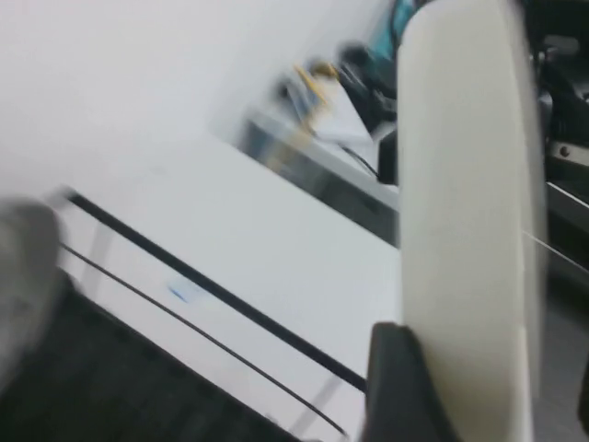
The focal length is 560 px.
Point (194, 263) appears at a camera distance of 0.740m.
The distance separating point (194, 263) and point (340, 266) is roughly 0.262m.
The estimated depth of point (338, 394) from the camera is 0.669m.
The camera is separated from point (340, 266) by 0.899m.
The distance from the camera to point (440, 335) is 0.103m.
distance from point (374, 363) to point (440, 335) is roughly 0.017m
